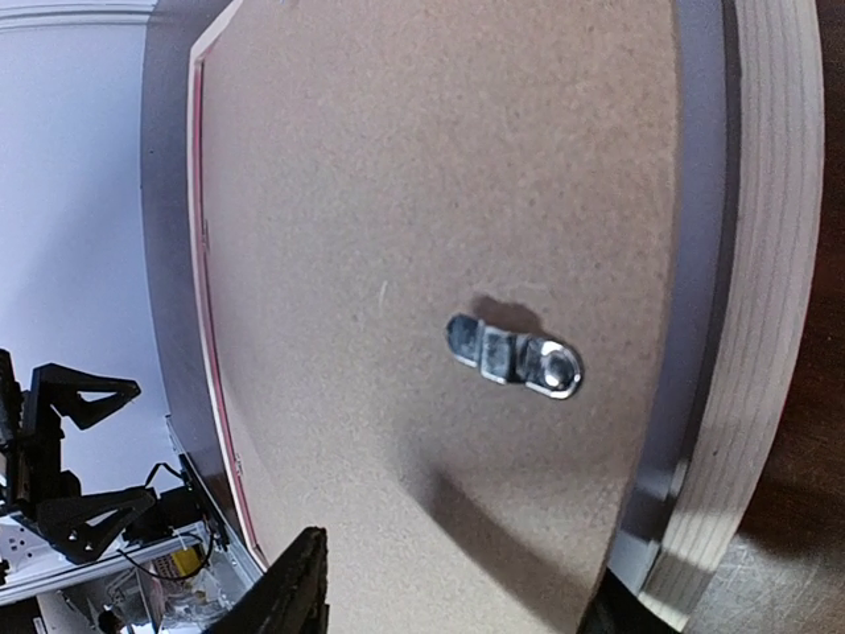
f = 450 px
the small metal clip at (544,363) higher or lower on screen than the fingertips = higher
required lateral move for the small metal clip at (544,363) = right
